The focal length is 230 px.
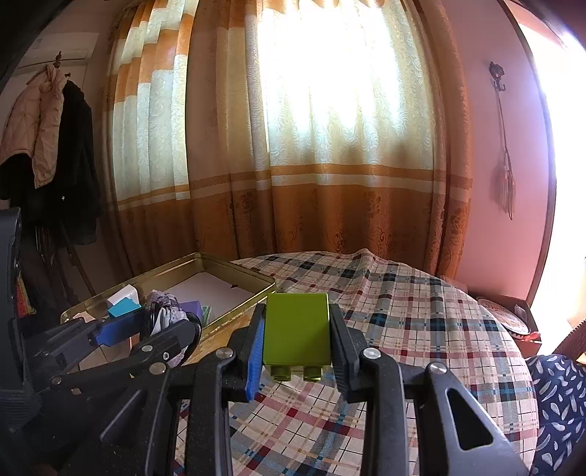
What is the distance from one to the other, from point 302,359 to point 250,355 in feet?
0.09

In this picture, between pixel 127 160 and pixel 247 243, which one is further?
pixel 127 160

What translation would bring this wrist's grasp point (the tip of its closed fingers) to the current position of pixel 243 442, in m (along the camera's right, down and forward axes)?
(-0.044, 0.119, 0.002)

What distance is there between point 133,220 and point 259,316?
1403 mm

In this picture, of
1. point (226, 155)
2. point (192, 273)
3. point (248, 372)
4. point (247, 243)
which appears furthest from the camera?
point (247, 243)

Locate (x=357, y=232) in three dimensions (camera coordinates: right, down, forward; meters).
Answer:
(0.193, -0.063, 0.687)

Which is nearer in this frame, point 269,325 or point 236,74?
point 269,325

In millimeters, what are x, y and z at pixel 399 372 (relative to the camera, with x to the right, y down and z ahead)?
(36, 42, 64)

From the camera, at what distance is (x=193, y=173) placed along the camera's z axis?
704mm

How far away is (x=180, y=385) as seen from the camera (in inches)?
2.47

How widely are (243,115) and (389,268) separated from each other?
2.301 ft

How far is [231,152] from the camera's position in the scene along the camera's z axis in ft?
2.44

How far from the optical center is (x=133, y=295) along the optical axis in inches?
9.92

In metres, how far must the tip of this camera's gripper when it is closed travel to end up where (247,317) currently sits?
0.14

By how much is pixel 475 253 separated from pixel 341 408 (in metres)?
0.79

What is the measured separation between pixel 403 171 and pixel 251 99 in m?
0.55

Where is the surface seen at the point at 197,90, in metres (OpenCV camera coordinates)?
(-0.358, -0.592, 0.606)

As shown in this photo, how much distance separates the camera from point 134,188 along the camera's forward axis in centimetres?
102.4

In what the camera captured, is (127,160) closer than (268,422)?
No

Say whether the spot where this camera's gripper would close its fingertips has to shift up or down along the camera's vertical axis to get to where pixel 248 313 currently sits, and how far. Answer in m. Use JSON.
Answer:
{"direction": "down", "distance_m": 0.034}

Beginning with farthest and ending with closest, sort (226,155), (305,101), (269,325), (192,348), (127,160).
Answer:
(127,160), (226,155), (305,101), (192,348), (269,325)

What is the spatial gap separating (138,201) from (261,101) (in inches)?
35.76

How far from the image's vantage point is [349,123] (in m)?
0.60

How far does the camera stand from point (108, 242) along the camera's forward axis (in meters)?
1.26

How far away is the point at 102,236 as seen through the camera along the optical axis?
122.3 centimetres

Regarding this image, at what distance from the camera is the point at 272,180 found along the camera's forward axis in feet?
2.31

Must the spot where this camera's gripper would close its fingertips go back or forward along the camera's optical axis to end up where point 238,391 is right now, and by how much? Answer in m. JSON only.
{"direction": "back", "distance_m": 0.065}
